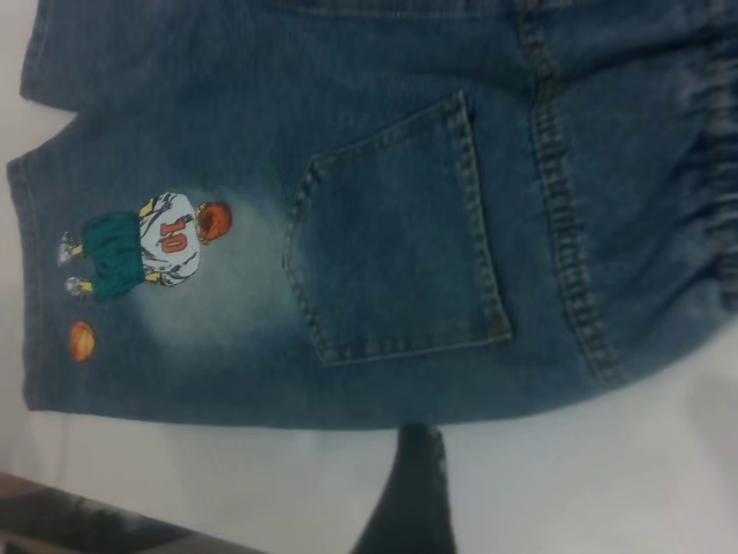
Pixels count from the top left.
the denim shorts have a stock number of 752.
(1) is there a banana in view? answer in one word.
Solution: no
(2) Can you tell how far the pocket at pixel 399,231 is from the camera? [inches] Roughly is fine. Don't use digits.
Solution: fourteen inches
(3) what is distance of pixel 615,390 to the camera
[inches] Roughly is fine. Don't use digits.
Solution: eleven inches
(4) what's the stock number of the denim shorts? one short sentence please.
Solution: the denim shorts' stock number is 752.
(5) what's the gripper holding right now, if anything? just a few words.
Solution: nothing that i can see
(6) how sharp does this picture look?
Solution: it's a bit soft and blurry, especially toward the edges.
